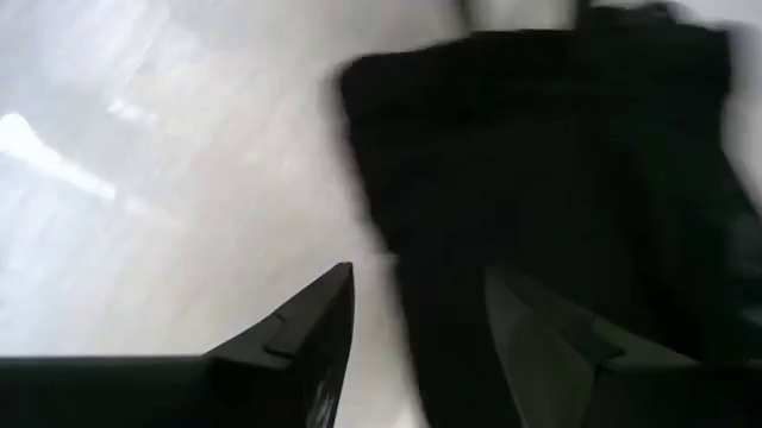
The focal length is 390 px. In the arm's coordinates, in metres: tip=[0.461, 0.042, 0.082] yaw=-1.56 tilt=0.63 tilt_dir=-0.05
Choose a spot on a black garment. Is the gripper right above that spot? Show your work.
Black garment: pixel (536, 140)
Going straight down, the gripper lands at: (399, 297)
Offset right in the image ≈ 0.066 m
Offset up in the image ≈ 0.073 m
Image right, in the arm's axes = (cos(yaw), sin(yaw)) = (cos(-1.56), sin(-1.56)) = (0.011, -1.000)
Image up, in the arm's axes = (-sin(yaw), cos(yaw)) = (1.000, 0.011)
Move = offset right * image right + offset up * image up = 0.066 * (0.011, -1.000) + 0.073 * (1.000, 0.011) = (0.074, -0.065) m
Goal = tip + move = (0.461, 0.042) + (0.074, -0.065) = (0.535, -0.023) m
Length of the move = sqrt(0.074^2 + (-0.065)^2) = 0.098 m
Lined up (within 0.02 m)? 0.098 >= 0.02, so no
